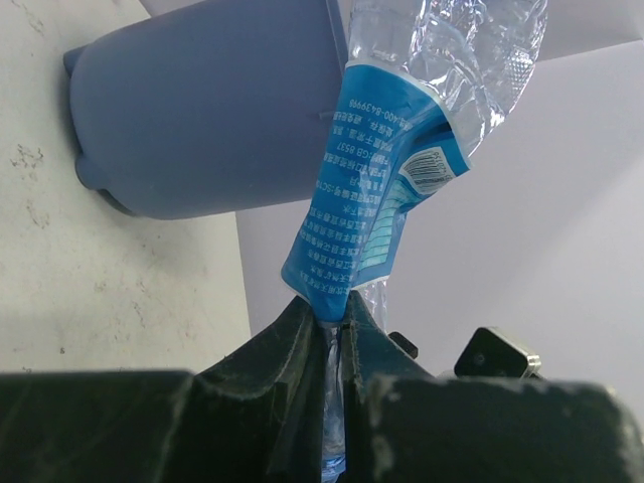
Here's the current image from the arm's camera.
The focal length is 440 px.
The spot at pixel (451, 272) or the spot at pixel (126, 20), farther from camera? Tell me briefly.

Probably the spot at pixel (451, 272).

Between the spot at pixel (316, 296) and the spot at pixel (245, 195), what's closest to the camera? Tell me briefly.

The spot at pixel (316, 296) is the nearer one.

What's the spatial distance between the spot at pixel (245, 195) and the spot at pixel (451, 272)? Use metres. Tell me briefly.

0.527 m or so.

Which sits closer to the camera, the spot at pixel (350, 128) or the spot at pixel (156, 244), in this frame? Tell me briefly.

I'd say the spot at pixel (350, 128).

